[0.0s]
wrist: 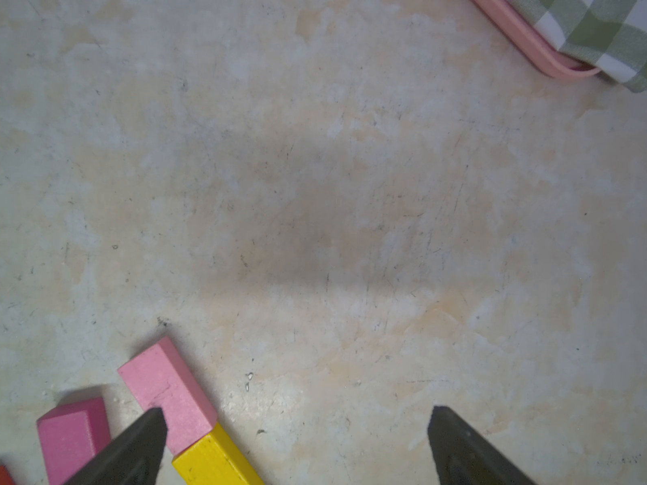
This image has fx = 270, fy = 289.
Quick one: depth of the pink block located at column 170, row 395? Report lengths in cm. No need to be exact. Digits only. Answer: 15
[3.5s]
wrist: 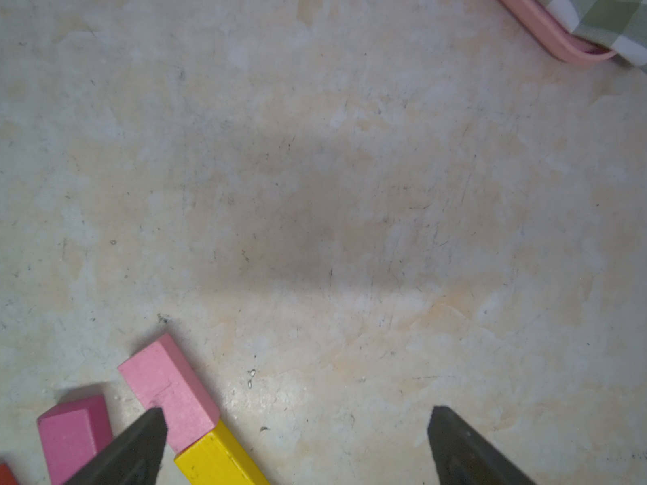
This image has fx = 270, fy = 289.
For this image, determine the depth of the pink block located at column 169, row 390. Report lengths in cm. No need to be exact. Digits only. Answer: 15
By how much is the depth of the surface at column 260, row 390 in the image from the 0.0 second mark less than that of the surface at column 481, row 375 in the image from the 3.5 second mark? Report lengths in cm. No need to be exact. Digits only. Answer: 3
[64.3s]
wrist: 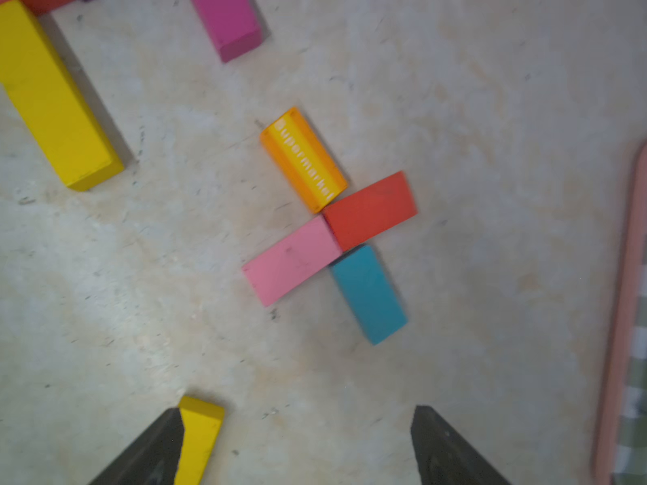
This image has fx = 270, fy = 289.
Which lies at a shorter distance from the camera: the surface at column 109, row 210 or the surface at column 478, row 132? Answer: surface at column 109, row 210
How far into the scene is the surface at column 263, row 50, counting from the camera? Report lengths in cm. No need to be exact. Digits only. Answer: 18
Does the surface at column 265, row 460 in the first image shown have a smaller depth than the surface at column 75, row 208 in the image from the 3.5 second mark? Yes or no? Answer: no
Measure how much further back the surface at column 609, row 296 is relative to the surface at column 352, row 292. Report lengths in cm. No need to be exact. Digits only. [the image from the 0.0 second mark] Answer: 4
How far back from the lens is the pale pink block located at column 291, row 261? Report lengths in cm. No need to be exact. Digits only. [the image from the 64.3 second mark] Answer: 17
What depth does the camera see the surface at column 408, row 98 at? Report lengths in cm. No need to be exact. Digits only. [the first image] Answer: 19
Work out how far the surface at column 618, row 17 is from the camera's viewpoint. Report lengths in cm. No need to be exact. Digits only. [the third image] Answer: 24
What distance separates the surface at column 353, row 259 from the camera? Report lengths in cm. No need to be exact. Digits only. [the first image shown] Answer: 18
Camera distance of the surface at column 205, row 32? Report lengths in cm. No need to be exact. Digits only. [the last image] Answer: 17
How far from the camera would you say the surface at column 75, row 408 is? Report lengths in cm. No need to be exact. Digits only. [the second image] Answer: 14
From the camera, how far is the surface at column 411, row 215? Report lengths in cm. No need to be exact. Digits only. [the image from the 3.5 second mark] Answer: 19
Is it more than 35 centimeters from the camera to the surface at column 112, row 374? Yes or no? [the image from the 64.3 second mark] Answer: no
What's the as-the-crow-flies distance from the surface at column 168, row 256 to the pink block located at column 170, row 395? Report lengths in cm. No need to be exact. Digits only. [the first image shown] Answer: 8
